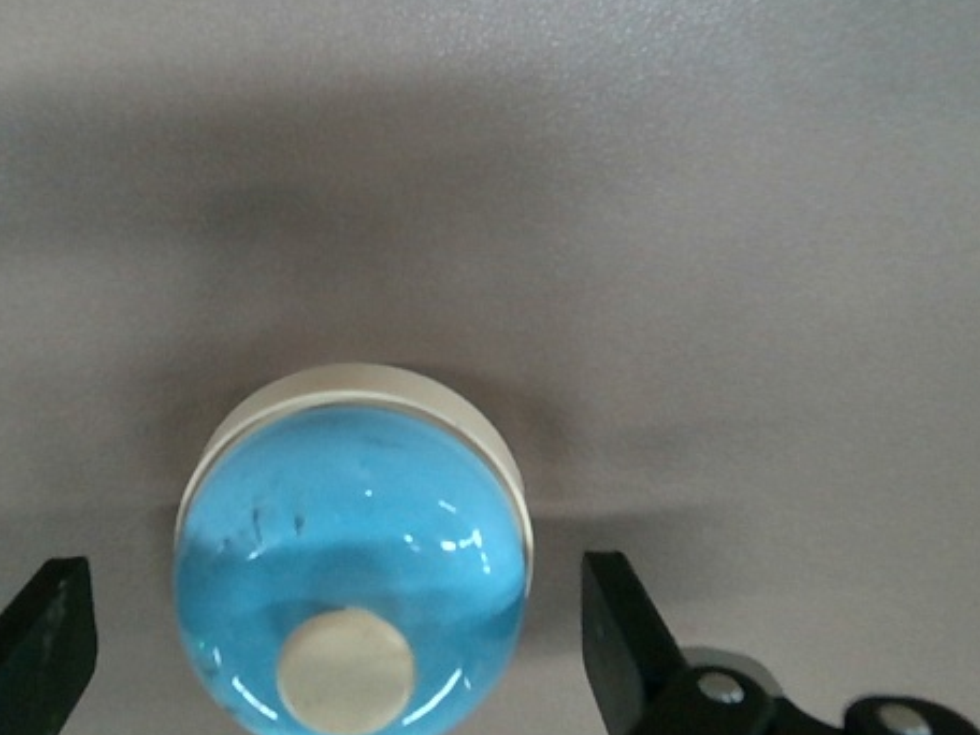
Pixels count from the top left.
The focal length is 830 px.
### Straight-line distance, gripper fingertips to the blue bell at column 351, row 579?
46 millimeters.

